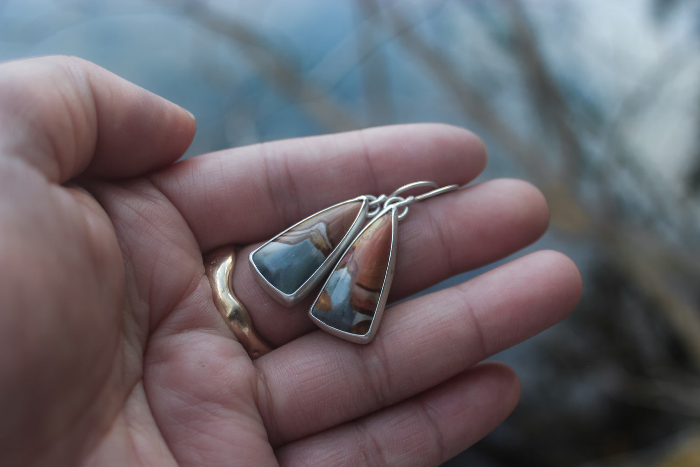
(1) Depth to the polished stone cabochon at (358, 280), please. [inches] Leave out the unit.
Solution: 4.8
(2) How long is the polished stone cabochon at (358, 280) please in inches? Leave out the unit.
Solution: 1.0
(3) wondering how long the gold ring is
[inches] Leave out the unit.
Solution: 0.9
(4) the depth at the gold ring in inches? Leave out the unit.
Solution: 4.6
